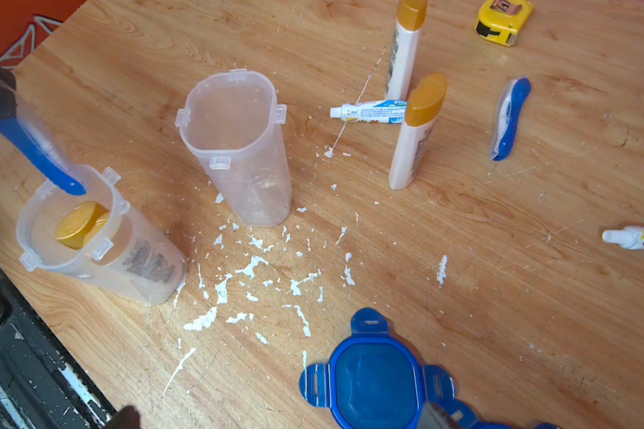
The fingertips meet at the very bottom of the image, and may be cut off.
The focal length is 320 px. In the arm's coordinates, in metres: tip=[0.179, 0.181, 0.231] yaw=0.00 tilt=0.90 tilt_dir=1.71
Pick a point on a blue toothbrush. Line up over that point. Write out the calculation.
Blue toothbrush: pixel (38, 154)
Where the gripper would land: (322, 404)
Offset right in the image ≈ -0.181 m
Offset up in the image ≈ 0.147 m
Image right, in the arm's axes = (cos(yaw), sin(yaw)) = (cos(0.00), sin(0.00)) = (1.000, 0.000)
Image up, in the arm's axes = (-sin(yaw), cos(yaw)) = (0.000, 1.000)
Move = offset right × image right + offset up × image up = -0.181 × (1.000, 0.000) + 0.147 × (0.000, 1.000) = (-0.181, 0.147) m
New position = tip + move = (0.179, 0.181) + (-0.181, 0.147) = (-0.002, 0.328) m
Distance to move = √((-0.181)² + 0.147²) = 0.233 m
Already lined up (within 0.02 m)? 0.233 ≥ 0.02, so no
